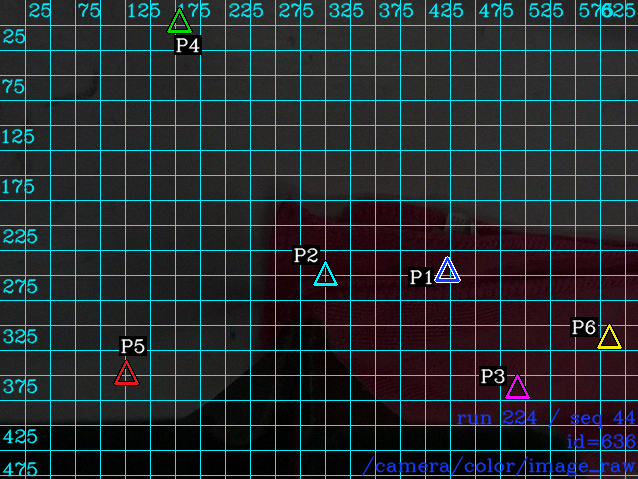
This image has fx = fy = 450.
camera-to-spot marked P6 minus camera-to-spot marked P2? 54 millimeters
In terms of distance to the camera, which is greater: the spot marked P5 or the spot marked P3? the spot marked P3
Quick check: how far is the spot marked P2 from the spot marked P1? 47 millimeters
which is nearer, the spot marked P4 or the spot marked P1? the spot marked P4
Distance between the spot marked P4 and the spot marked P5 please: 113 millimeters
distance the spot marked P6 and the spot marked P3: 54 millimeters
